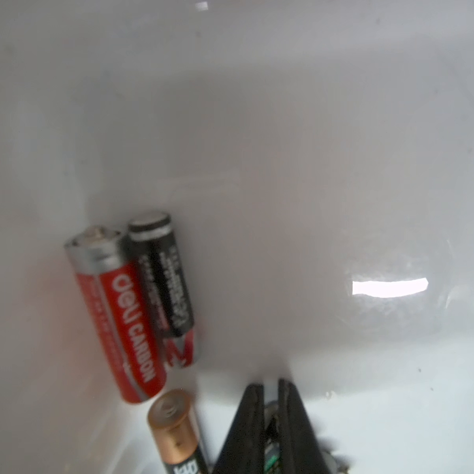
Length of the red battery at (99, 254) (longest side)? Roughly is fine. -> 5cm
